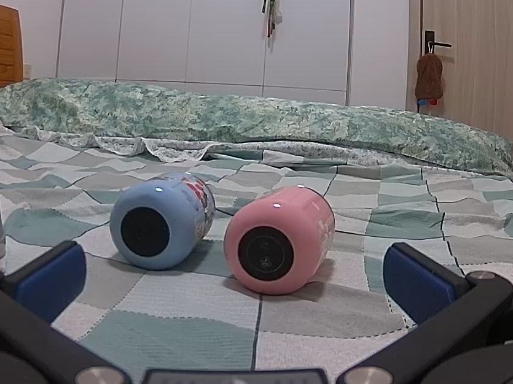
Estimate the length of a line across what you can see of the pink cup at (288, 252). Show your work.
Actual size ~ 8.0 cm
Opposite edges: (256, 199), (306, 283)
Size in the image = sqrt((306 - 256)**2 + (283 - 199)**2) = 98 px
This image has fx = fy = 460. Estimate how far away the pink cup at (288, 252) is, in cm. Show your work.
Depth = focal length * actual size / size in the image = 460 * 8.0 / 98 = 37.6 cm
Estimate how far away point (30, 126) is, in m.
1.265
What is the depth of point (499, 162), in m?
1.100
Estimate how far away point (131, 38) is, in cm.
259.3
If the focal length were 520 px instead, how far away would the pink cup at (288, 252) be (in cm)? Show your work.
Depth = focal length * actual size / size in the image = 520 * 8.0 / 98 = 42.4 cm
